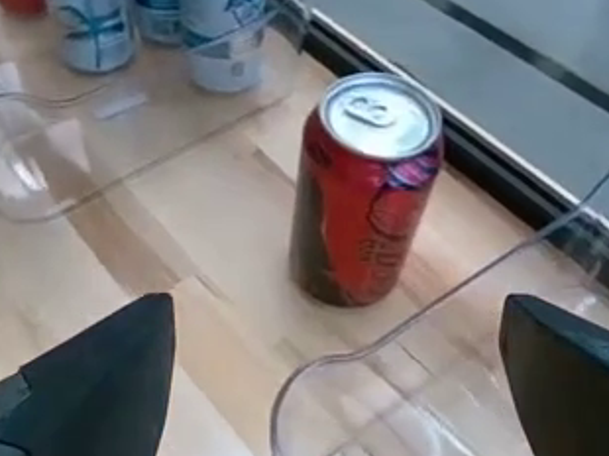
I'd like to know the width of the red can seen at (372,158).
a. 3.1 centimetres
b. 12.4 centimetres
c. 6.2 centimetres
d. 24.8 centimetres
c
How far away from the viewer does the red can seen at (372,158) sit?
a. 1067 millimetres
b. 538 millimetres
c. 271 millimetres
c
